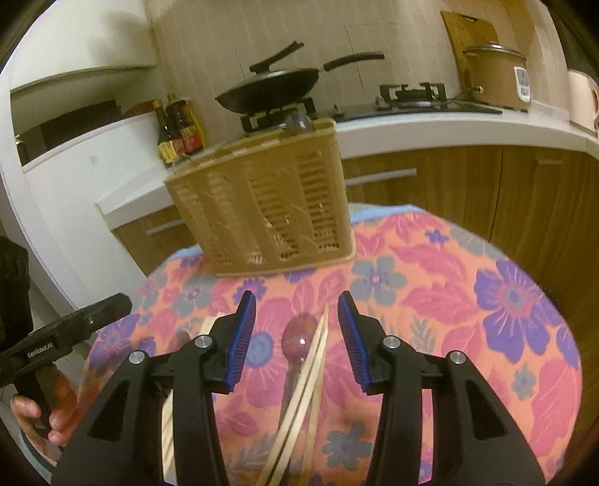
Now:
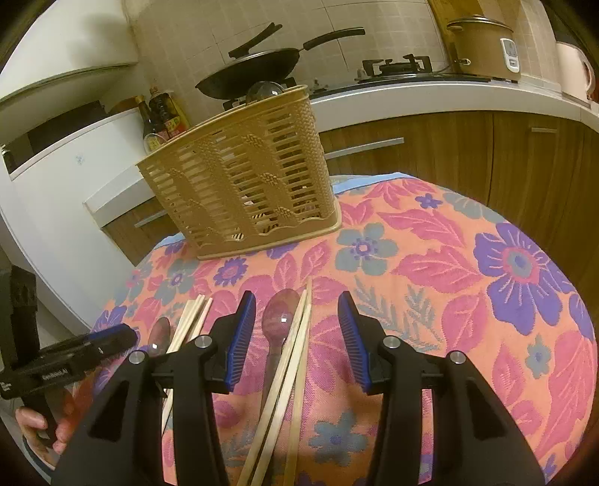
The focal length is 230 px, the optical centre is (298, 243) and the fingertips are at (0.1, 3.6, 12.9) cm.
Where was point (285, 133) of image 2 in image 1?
[313, 169]
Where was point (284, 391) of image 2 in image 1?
[301, 405]
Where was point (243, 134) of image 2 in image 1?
[275, 167]
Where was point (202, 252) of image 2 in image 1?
[221, 270]
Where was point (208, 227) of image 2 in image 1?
[230, 248]
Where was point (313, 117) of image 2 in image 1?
[339, 156]
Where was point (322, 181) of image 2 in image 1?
[342, 214]
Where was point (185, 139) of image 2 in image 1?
[217, 166]
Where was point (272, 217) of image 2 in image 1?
[293, 245]
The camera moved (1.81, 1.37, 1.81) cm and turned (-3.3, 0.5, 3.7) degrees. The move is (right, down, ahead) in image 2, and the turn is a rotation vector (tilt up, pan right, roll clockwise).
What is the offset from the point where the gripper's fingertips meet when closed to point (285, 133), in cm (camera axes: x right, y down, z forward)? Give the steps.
Same point in image 1: (313, 169)
Lens distortion: too large to triangulate
Depth ~ 17.2 cm
Right of the camera ~ -1.1 cm
Down from the camera ~ -9.0 cm
From the fingertips = (right, down, depth) - fingertips = (-1.1, -9.0, 17.2) - (0.1, 3.6, 12.9) = (-1.2, -12.6, 4.3) cm
Would closing now pinch that exact spot? no
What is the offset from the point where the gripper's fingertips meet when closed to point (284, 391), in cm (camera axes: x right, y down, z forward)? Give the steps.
Same point in image 1: (301, 405)
Lens distortion: too large to triangulate
Depth ~ 12.7 cm
Right of the camera ~ -0.9 cm
Down from the camera ~ 9.6 cm
From the fingertips = (right, down, depth) - fingertips = (-0.9, 9.6, 12.7) - (0.1, 3.6, 12.9) = (-1.0, 6.0, -0.2) cm
Would closing now pinch that exact spot? no
